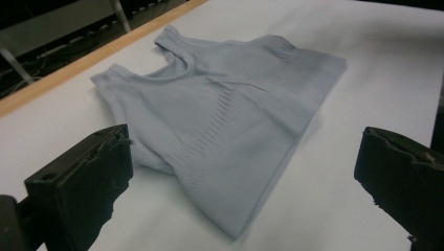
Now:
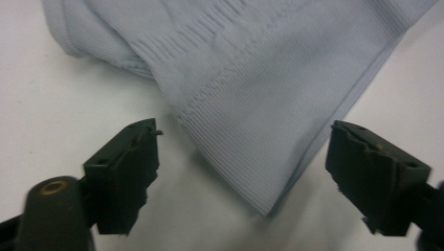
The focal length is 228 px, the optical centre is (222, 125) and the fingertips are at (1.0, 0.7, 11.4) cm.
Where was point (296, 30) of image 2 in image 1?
[243, 143]
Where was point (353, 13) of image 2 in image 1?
[271, 131]
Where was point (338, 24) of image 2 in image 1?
[266, 136]
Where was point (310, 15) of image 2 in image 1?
[249, 135]
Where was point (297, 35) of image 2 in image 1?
[244, 144]
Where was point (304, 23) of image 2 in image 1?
[246, 139]
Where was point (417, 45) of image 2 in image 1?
[309, 142]
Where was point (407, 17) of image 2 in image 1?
[298, 130]
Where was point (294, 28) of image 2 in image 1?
[241, 142]
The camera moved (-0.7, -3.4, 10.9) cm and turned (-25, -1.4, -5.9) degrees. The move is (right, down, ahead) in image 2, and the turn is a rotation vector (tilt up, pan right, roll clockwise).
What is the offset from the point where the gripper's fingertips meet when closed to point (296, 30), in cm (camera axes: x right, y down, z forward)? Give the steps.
Match in image 1: (243, 143)
Lens distortion: small
With the camera's turn undone = (243, 143) rotated by (25, 1.4, 5.9) degrees = (254, 43)
Shift in x = 254 - 296 = -42 px
Pixels from centre = 254 - 222 = 32 px
Depth = (focal length * move right - pixels from centre * move ahead) / shift = (228 * (-0.7) - 32 * 10.9) / (-42) = (-159.6 - 348.8) / (-42) = -508.4 / (-42) = 12.1 cm
Right of the camera = (x - centre x) * depth / focal length = (296 - 222) * 12.1 / 228 = 3.9 cm
Down from the camera = (y - centre y) * depth / focal length = (30 - 125) * 12.1 / 228 = -5.0 cm
From the fingertips = (right, down, depth) - fingertips = (3.9, -5.0, 12.1) - (1.0, 0.7, 11.4) = (2.9, -5.7, 0.7) cm
If I closed now, would that point be between the fingertips? no
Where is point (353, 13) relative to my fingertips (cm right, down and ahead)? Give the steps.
Match in image 1: (271, 131)
Lens distortion: small
With the camera's turn undone = (271, 131) rotated by (25, 1.4, 5.9) degrees = (286, 32)
Shift in x = 286 - 353 = -67 px
Pixels from centre = 286 - 222 = 64 px
Depth = (focal length * move right - pixels from centre * move ahead) / shift = (228 * (-0.7) - 64 * 10.9) / (-67) = (-159.6 - 697.6) / (-67) = -857.2 / (-67) = 12.8 cm
Right of the camera: about 7.5 cm
Down from the camera: about -6.4 cm
From the fingertips = (right, down, depth) - fingertips = (7.5, -6.4, 12.8) - (1.0, 0.7, 11.4) = (6.5, -7.1, 1.4) cm
If I closed now, would that point be between the fingertips? no
